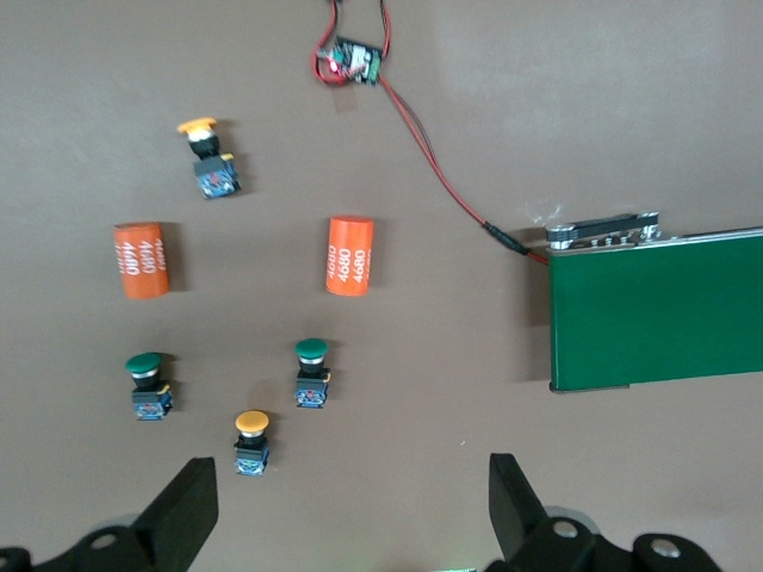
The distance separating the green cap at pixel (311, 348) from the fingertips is 38.2 centimetres.
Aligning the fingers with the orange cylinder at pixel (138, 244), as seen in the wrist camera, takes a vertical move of 8.3 centimetres up.
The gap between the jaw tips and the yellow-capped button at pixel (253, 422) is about 44.3 centimetres.
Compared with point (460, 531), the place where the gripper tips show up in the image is higher.
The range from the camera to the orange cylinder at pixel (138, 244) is 49.1 centimetres.
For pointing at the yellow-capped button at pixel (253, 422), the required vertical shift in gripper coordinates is down.
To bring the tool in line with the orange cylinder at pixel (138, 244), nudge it left.
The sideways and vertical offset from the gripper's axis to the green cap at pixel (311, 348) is 7.6 centimetres left and 3.7 centimetres down.
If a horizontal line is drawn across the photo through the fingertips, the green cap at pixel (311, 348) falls above it.
